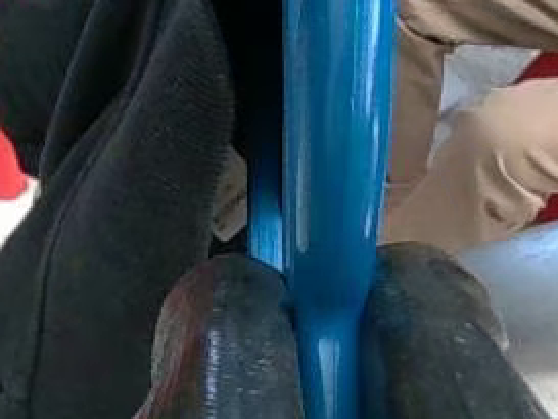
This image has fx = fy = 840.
Query: Give me the depth of the point at column 501, row 166. Measure in mm. Just the number.
Result: 852
Query: Give me the depth of the point at column 499, row 409. Measure in mm. Just the number.
Result: 64
Query: Give me the depth of the point at column 191, row 203. Measure in mm. Just the number.
Result: 118
Query: Give me the depth of the point at column 481, row 150. Measure in mm. Just the number.
Result: 856
Query: Give me the depth of the point at column 375, row 187. Measure in mm. Just the number.
Result: 81
Query: Give me the depth of the point at column 477, row 125. Measure in mm. Just the number.
Result: 860
Query: The point at column 191, row 203 to the point at column 499, row 409, how far in mm? Just the number.
Result: 64
